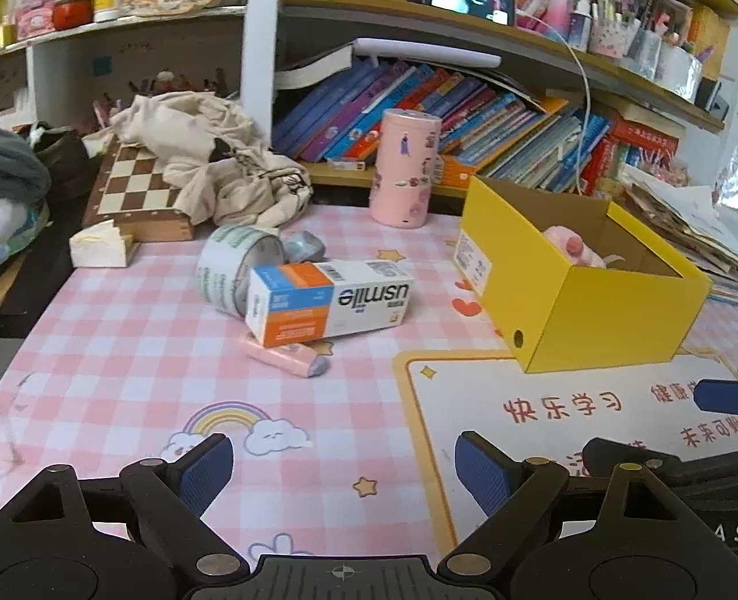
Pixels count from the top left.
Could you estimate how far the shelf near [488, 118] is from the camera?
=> 698 mm.
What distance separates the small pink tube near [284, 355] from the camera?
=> 340 mm.
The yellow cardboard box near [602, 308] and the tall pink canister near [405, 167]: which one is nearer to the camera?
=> The yellow cardboard box.
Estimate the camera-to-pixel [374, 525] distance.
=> 244 mm.
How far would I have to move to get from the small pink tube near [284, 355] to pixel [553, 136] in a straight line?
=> 680 mm.
